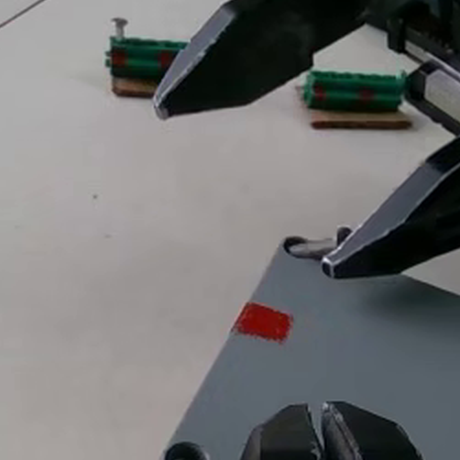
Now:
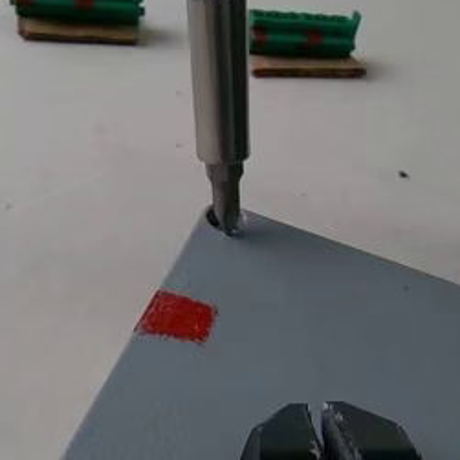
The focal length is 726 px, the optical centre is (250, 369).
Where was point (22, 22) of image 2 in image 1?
[116, 82]
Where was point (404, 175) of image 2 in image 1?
hidden
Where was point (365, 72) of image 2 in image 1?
[411, 124]
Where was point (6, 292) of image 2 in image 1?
[107, 305]
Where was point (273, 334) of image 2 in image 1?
[336, 329]
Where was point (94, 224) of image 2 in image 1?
[178, 251]
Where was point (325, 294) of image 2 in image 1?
[376, 300]
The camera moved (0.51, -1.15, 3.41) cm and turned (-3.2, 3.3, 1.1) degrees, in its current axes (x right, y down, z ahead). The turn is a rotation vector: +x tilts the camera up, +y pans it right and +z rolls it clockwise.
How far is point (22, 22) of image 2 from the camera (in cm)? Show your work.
Same point in image 1: (116, 82)
Lens distortion: small
Corrected for the turn = (116, 82) rotated by (3.2, -3.3, -1.1) degrees = (62, 33)
Shift in x = 62 − 22 = 40 px
Pixels from centre = 62 − 250 = -188 px
Depth = (focal length × move right − pixels from centre × move ahead) ÷ shift = (726 × 0.51 − (-188) × 3.41) ÷ 40 = (370.26 − (-641.08)) ÷ 40 = 1011.34 ÷ 40 = 25.3 cm
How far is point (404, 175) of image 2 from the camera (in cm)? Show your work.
Same point in image 1: hidden, so can't triangulate
Depth ≈ 25.2 cm
